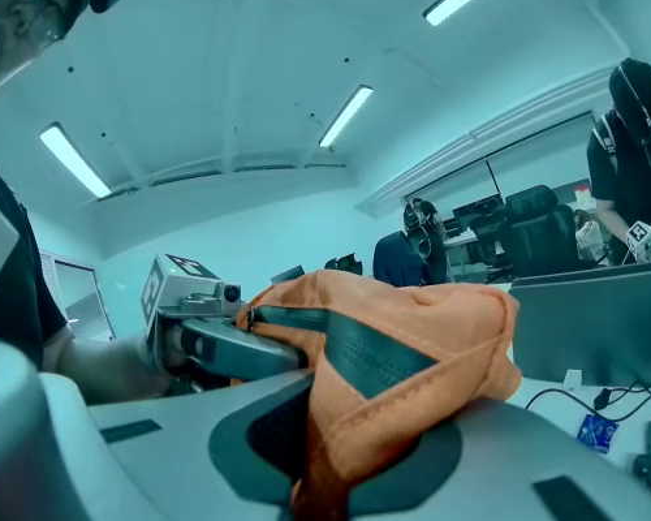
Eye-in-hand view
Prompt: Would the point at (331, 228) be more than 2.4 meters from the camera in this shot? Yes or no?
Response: Yes

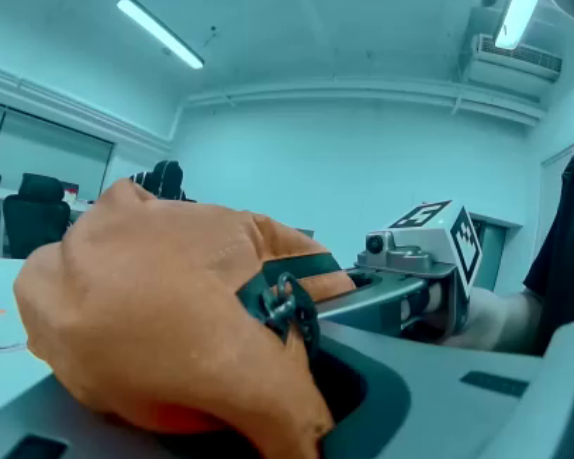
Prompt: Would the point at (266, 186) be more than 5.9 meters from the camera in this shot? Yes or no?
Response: No

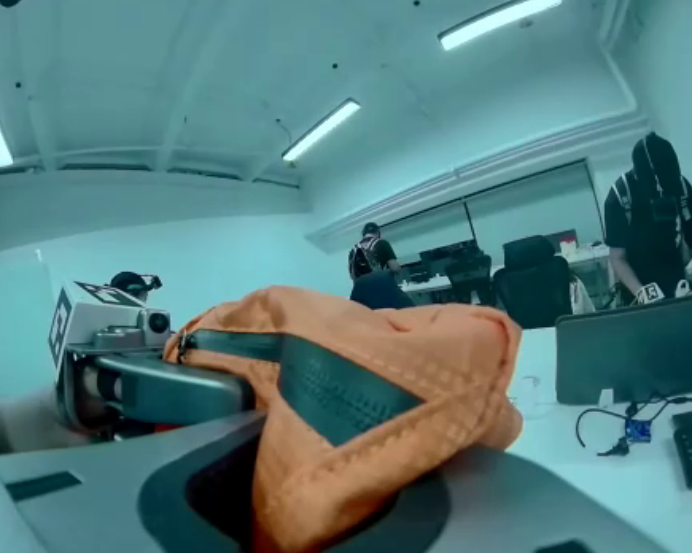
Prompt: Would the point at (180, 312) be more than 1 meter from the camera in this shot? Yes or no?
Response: Yes

